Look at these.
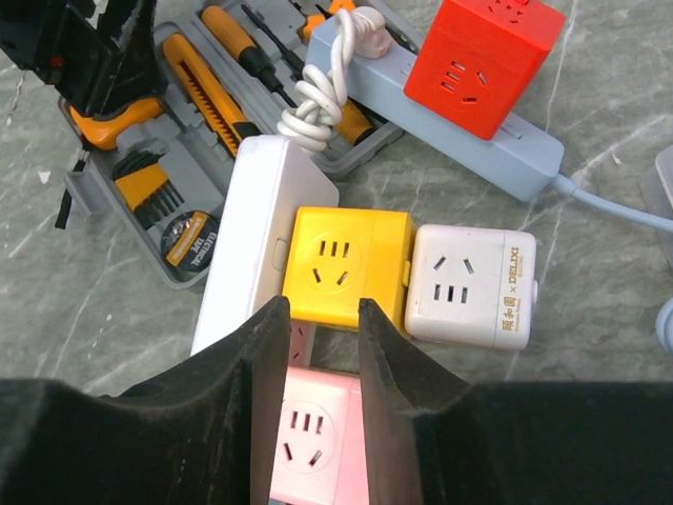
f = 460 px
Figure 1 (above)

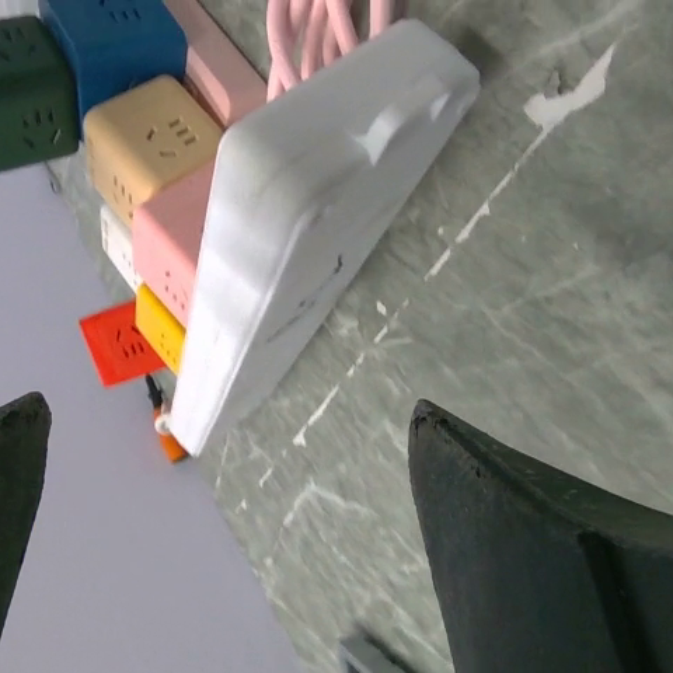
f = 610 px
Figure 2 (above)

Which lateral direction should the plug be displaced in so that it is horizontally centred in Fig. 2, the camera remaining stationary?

Right

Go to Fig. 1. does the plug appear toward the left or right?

Right

